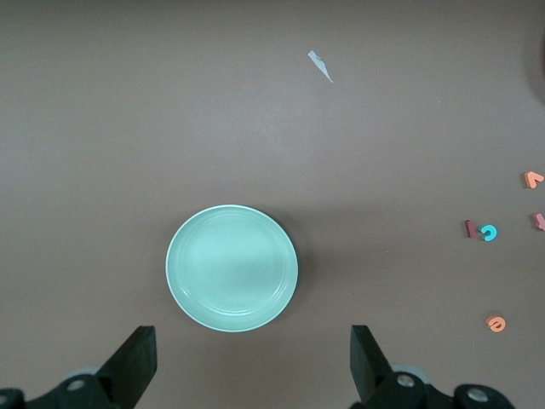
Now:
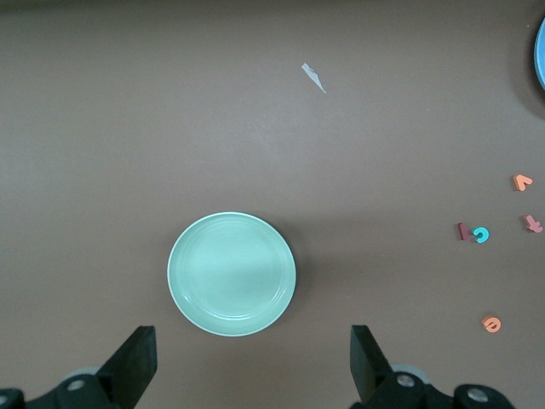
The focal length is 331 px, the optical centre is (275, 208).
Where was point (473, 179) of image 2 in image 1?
[482, 175]
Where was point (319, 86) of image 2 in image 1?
[326, 75]
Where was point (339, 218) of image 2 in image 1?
[343, 213]
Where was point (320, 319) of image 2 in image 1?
[322, 316]
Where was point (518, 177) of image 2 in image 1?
[529, 174]
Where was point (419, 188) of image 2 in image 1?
[426, 184]
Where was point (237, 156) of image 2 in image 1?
[239, 147]
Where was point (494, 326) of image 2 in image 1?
[498, 326]
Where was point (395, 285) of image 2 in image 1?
[399, 282]
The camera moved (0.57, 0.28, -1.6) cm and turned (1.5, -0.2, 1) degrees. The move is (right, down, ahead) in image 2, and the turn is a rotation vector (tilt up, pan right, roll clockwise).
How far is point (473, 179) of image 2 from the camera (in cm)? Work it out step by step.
In image 1: (482, 175)
Lens distortion: small
With the camera's turn undone = (482, 175) rotated by (-1.5, 0.2, -1) degrees = (483, 180)
Shift in x = 483 − 473 = 10 px
Pixels from centre = 483 − 275 = 208 px
Depth = (focal length × move right − pixels from centre × move ahead) / shift = (331 × 0.57 − 208 × (-1.6)) / 10 = (188.67 − (-332.8)) / 10 = 521.47 / 10 = 52.1 cm
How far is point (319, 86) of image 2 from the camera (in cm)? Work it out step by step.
In image 1: (326, 75)
Lens distortion: small
With the camera's turn undone = (326, 75) rotated by (-1.5, 0.2, -1) degrees = (324, 84)
Shift in x = 324 − 319 = 5 px, too small to triangulate
Depth by eye ≈ 50.4 cm
